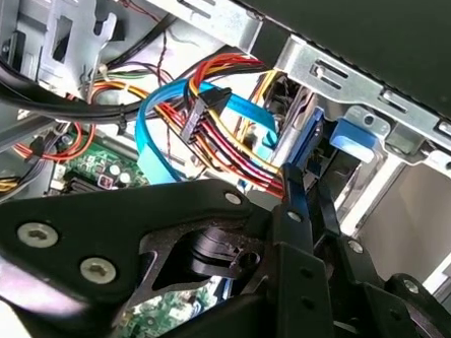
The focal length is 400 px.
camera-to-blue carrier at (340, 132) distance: 14.7 cm
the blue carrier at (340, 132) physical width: 1.1 cm
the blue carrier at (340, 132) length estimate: 1.7 cm
